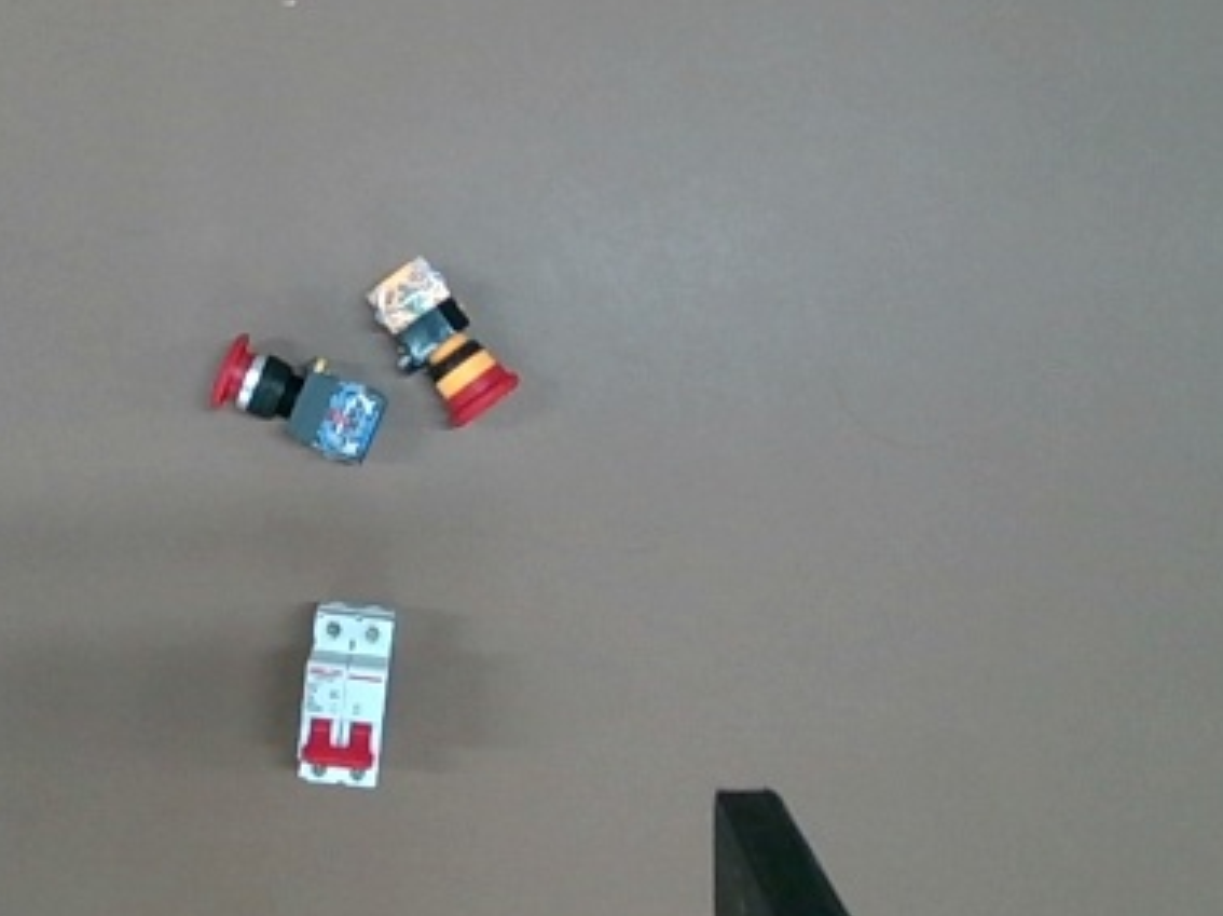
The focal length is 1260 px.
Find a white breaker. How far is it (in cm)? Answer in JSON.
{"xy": [344, 694], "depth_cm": 54.4}
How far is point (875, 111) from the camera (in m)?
0.605
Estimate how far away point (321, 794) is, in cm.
60.8
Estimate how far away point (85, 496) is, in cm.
60.9
